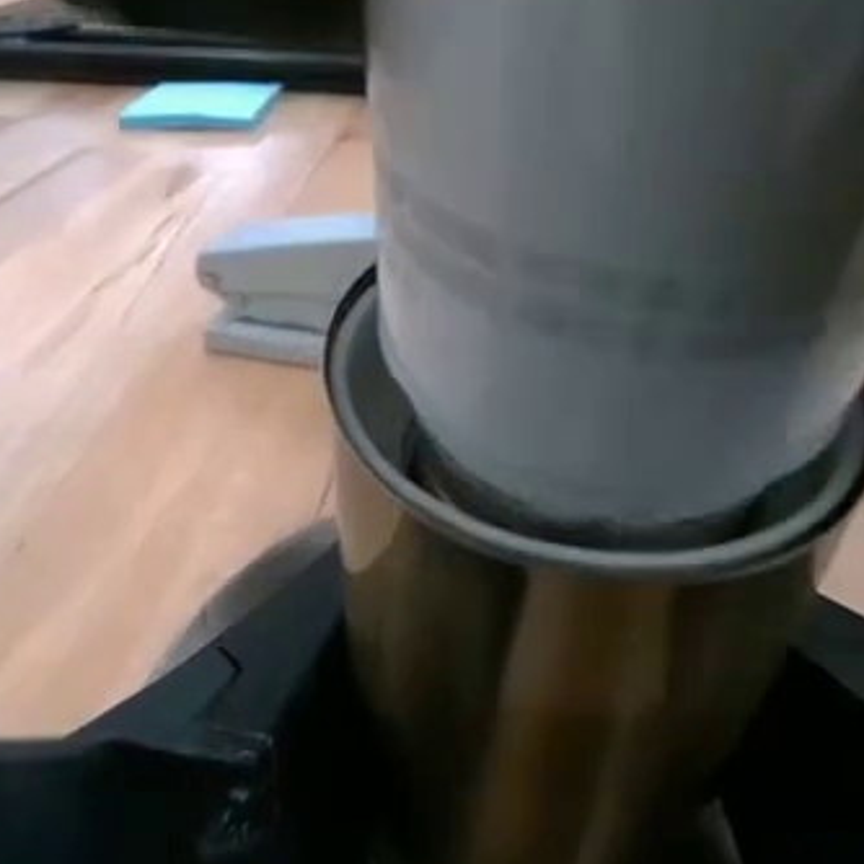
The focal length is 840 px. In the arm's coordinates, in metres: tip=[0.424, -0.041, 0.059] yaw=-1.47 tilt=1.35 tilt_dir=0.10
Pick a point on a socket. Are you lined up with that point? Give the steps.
Socket: at (598, 622)
Going straight down, the gripper lands at: (516, 819)
Offset right in the image ≈ -0.001 m
Offset up in the image ≈ -0.039 m (measured parallel to the ground, though from here the point appears above the landing spot)
Image right, in the arm's axes = (cos(yaw), sin(yaw)) = (cos(-1.47), sin(-1.47)) = (0.101, -0.995)
Image up, in the arm's axes = (-sin(yaw), cos(yaw)) = (0.995, 0.101)
Move = offset right × image right + offset up × image up = -0.001 × (0.101, -0.995) + (-0.039) × (0.995, 0.101) = (-0.039, -0.003) m
Target = tip + move = (0.424, -0.041) + (-0.039, -0.003) = (0.385, -0.044) m
Distance to move = √((-0.039)² + (-0.003)²) = 0.039 m
Lined up (within 0.02 m)? 0.039 ≥ 0.02, so no
